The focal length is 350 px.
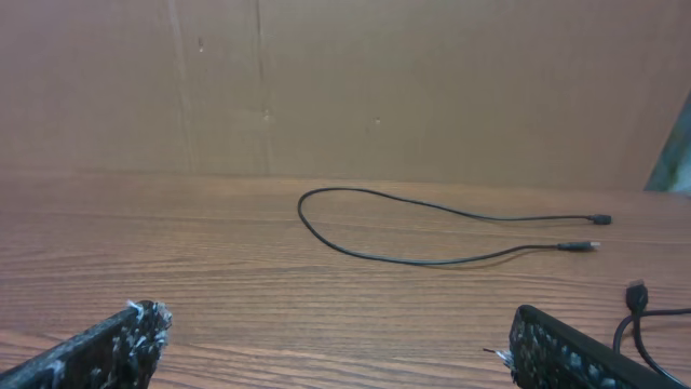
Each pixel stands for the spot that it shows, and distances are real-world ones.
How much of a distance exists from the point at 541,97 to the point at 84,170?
829 mm

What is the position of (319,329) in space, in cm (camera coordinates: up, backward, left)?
(-12.6, -32.4, 2.2)

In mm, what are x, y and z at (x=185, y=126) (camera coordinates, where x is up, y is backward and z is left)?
(117, -620, 280)

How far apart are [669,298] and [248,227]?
491 mm

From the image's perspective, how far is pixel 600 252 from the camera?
1.436 feet

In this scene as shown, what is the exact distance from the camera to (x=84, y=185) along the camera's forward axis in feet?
1.993

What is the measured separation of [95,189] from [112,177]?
5.3 centimetres

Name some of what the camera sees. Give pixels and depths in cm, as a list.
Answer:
- brown cardboard wall (433, 88): 56.0 cm

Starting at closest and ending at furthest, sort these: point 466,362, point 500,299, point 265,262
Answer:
point 466,362 < point 500,299 < point 265,262

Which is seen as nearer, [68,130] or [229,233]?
[229,233]

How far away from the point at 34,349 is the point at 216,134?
0.402 meters

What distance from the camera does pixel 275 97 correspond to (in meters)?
0.587

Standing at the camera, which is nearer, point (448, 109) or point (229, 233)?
point (229, 233)

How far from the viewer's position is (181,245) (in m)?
0.443

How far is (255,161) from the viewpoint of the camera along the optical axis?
25.09 inches

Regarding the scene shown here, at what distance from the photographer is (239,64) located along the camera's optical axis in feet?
1.866

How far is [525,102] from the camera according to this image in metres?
0.558

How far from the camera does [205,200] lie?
55.6cm
